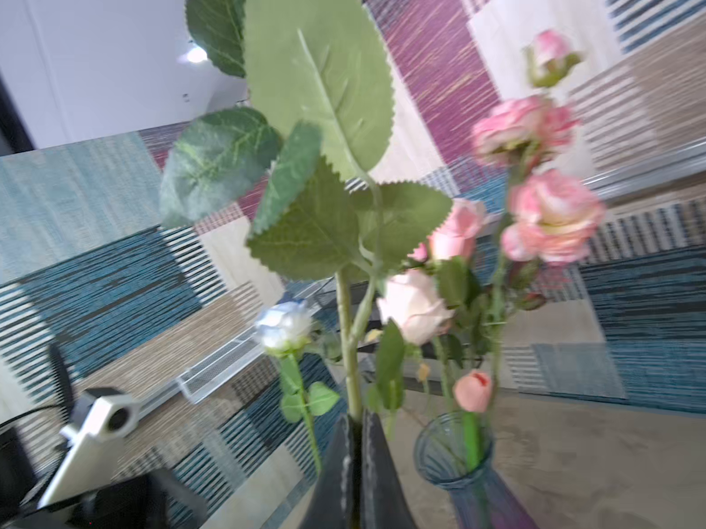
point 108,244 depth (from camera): 67.5 cm.
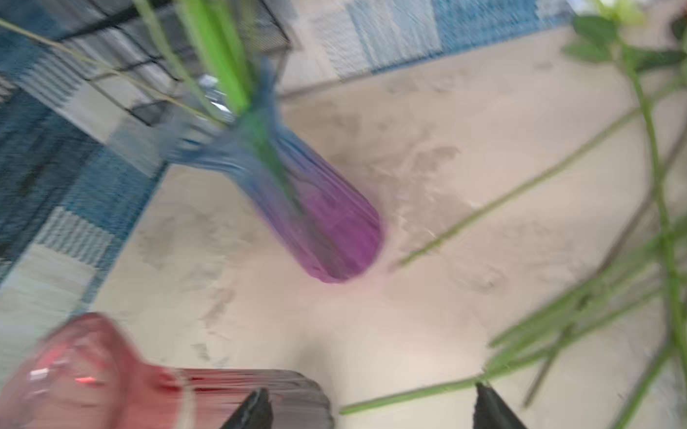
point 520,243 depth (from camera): 30.8 cm.
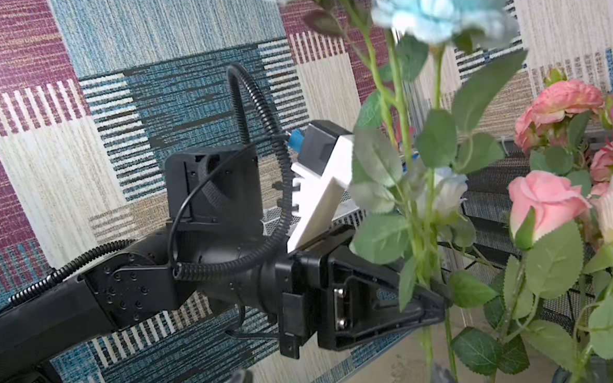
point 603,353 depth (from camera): 19.3 cm.
